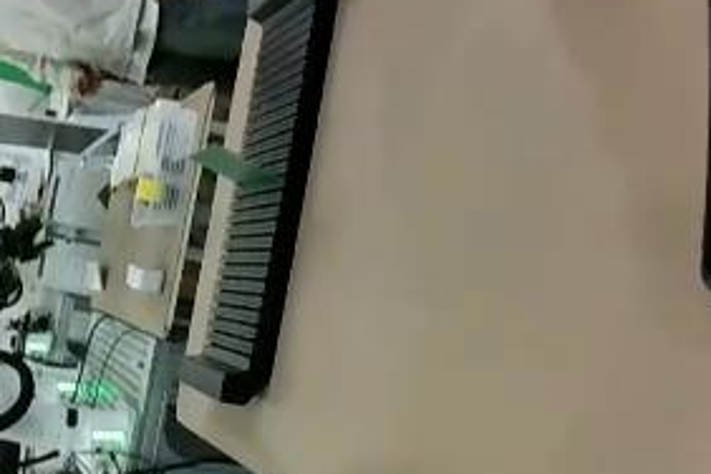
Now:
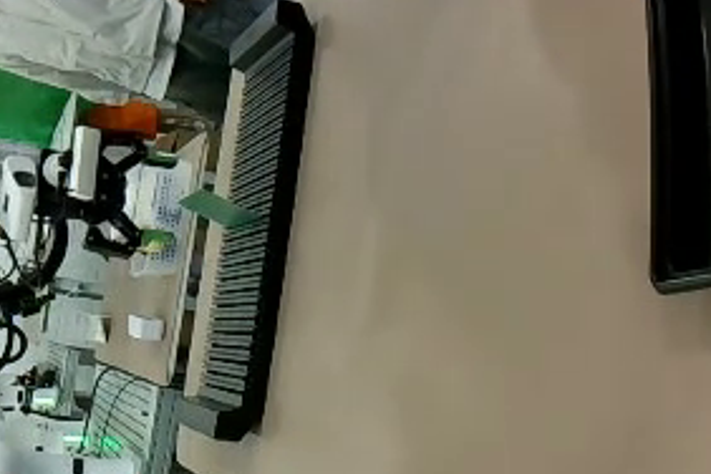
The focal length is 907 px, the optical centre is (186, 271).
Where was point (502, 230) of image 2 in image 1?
[536, 207]
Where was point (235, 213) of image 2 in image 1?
[248, 169]
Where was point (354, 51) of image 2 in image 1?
[376, 12]
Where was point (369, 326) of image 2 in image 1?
[387, 296]
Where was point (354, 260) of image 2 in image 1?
[373, 227]
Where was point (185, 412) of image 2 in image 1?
[187, 370]
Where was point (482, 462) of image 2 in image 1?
[505, 447]
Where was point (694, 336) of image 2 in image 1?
out of view
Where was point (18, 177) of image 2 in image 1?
moved
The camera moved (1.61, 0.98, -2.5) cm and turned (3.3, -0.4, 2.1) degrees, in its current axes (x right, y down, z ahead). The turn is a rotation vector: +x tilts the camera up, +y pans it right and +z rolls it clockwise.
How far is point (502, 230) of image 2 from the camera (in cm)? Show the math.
Same point in image 1: (536, 207)
Lens distortion: too large to triangulate
Depth by eye ~ 55.2 cm
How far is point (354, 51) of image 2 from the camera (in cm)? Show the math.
Same point in image 1: (376, 12)
Lens distortion: too large to triangulate
Depth by eye ~ 85.1 cm
